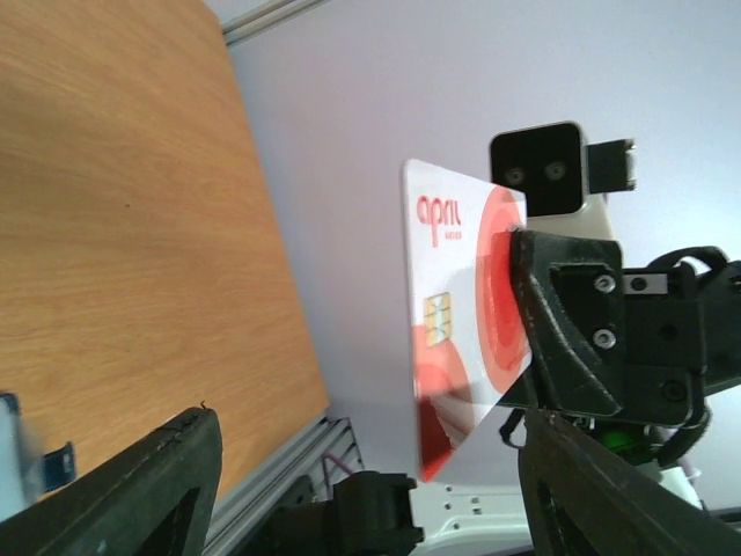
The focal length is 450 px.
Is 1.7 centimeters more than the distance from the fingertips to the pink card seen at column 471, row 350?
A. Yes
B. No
B.
